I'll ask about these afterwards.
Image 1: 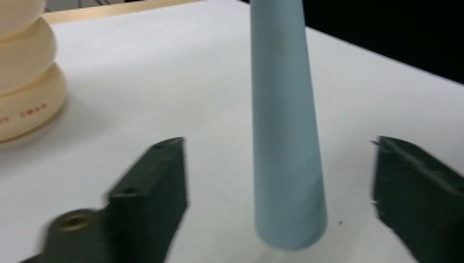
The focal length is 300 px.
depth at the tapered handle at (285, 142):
12.4 cm
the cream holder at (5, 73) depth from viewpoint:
18.9 cm
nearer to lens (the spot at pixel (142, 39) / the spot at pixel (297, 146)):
the spot at pixel (297, 146)
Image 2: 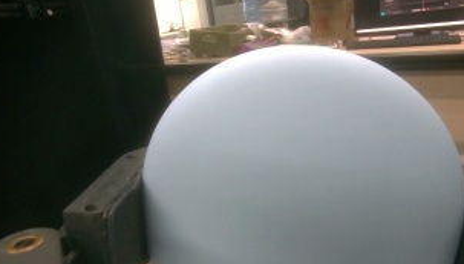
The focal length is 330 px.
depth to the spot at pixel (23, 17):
111.0 cm
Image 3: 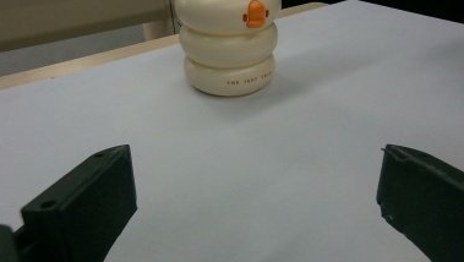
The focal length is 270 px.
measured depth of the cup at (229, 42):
24.7 cm
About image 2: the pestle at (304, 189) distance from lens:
6.6 cm
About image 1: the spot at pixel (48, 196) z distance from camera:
18.5 cm
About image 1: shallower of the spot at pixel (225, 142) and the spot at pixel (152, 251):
the spot at pixel (152, 251)
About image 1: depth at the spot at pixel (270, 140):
12.6 cm
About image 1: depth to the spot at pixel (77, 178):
19.8 cm
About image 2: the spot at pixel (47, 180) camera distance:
124.1 cm
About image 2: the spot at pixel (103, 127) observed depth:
135.8 cm
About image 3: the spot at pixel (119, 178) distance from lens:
7.5 cm
